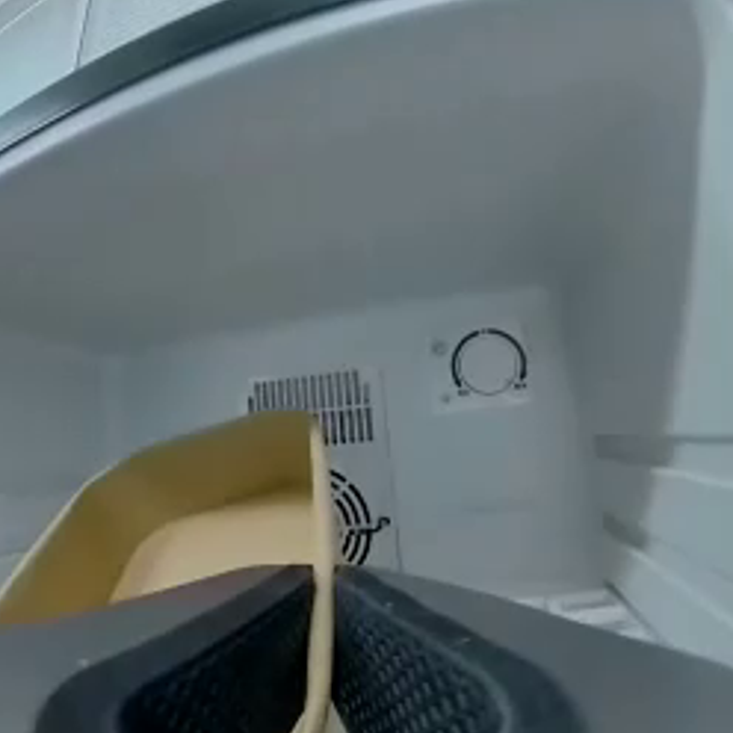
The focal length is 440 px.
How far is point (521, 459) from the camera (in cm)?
25.2
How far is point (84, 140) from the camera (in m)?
0.116
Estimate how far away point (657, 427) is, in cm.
13.5
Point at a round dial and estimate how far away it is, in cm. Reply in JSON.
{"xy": [489, 367], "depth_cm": 26.3}
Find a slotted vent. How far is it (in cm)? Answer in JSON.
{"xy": [314, 397], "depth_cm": 29.8}
